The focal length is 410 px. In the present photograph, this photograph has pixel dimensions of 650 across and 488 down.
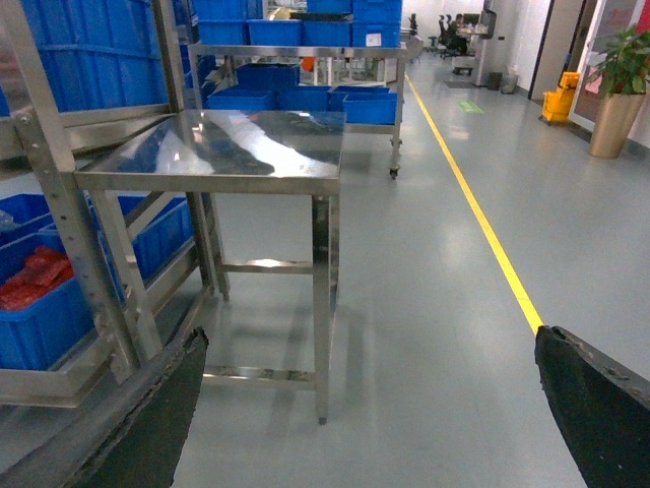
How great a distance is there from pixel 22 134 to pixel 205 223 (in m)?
0.790

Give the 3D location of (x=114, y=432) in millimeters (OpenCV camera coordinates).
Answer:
(-35, 29, 65)

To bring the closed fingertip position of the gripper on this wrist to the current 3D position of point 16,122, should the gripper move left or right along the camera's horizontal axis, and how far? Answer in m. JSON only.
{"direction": "left", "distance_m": 0.575}

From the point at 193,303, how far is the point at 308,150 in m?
0.924

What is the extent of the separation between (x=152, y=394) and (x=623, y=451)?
88 millimetres

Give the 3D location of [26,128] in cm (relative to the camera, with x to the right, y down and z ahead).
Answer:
(-55.4, -22.5, 73.7)

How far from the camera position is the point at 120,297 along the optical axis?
1.055 metres

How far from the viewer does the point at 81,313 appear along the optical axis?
3.381ft

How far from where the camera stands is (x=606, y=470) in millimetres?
80

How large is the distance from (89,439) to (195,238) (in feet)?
5.254

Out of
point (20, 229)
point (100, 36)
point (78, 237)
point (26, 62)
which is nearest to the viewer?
point (26, 62)

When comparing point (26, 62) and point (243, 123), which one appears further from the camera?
point (243, 123)

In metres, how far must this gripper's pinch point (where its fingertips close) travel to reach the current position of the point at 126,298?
1.034

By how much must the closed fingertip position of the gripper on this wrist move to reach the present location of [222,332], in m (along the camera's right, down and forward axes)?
(-0.430, 0.285, 1.466)

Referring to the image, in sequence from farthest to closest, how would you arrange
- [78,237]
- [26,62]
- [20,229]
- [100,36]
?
[20,229] → [100,36] → [78,237] → [26,62]

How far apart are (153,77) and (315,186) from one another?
84.8 centimetres

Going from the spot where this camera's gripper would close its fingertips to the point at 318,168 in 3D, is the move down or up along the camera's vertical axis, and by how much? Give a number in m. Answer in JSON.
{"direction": "up", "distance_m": 0.199}

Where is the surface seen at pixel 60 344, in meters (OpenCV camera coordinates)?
(-0.647, 0.217, 0.965)

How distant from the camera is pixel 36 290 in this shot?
1.115 metres

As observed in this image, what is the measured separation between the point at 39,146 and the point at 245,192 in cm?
38.4

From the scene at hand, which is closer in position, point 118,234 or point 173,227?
point 118,234

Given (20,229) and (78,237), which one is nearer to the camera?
(78,237)

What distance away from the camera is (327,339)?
3.385ft

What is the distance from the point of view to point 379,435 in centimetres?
118.6

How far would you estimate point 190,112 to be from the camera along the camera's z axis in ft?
4.353

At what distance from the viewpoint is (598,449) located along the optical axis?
8.2cm

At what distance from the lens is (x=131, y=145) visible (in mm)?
987
